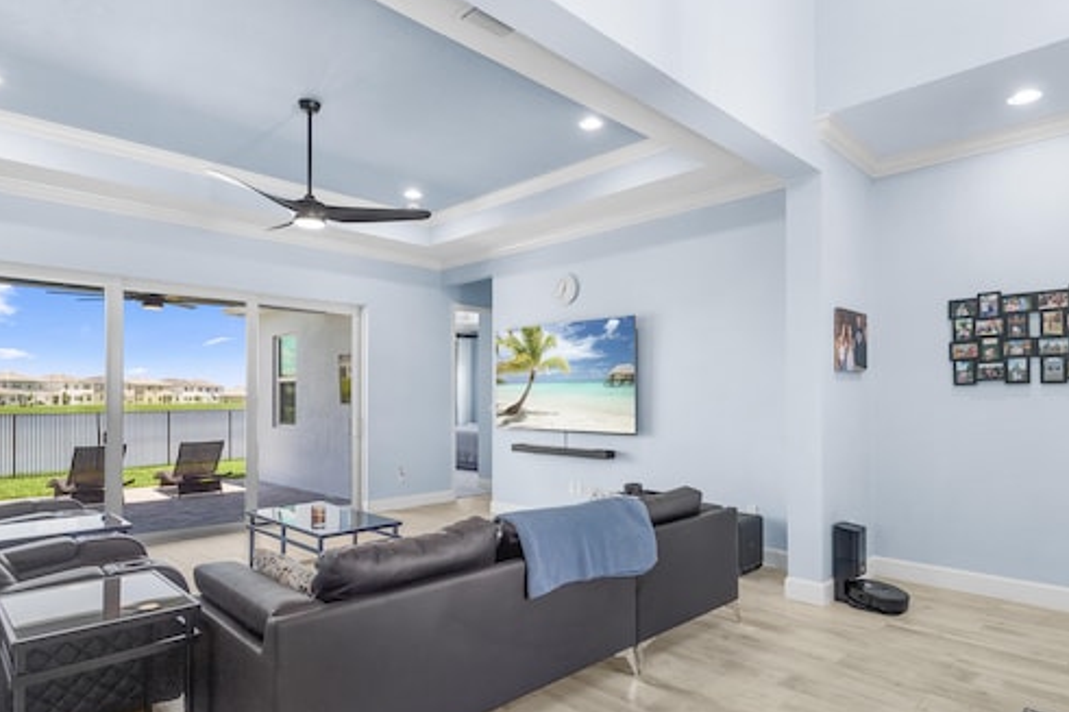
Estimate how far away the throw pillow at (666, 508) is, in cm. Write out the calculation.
Opposite edges: (646, 509), (702, 500)
Actual span ~ 29.6 cm
Apparent span = sqrt((702 - 646)**2 + (509 - 500)**2) = 57 px
Focal length ~ 620 px
Depth = focal length * actual span / apparent span = 620 * 29.6 / 57 = 322.0 cm
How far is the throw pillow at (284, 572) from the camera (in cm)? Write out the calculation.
Opposite edges: (252, 557), (314, 581)
Actual span ~ 22.9 cm
Apparent span = sqrt((314 - 252)**2 + (581 - 557)**2) = 66 px
Depth = focal length * actual span / apparent span = 620 * 22.9 / 66 = 215.1 cm
